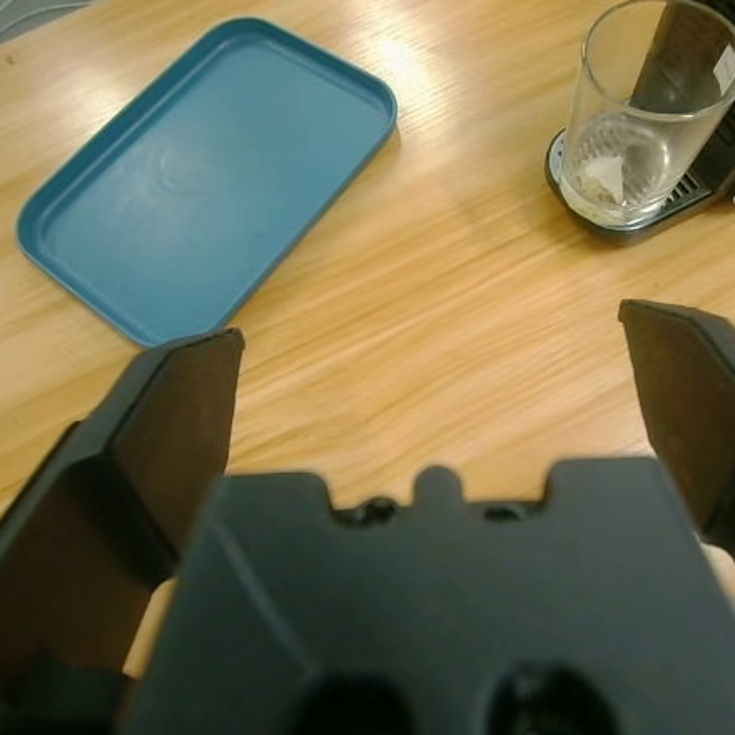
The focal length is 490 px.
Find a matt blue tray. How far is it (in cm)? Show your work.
Location: (212, 177)
Edge pixels: (87, 306), (318, 46)
Size in pixels = √((318 − 87)² + (306 − 46)²) = 348 px
Real size ≈ 24.0 cm
Depth = focal length × real size ÷ size in pixels = 490 × 24.0 ÷ 348 = 33.8 cm
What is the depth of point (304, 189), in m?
0.332
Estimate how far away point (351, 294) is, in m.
0.309
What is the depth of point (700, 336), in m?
0.087
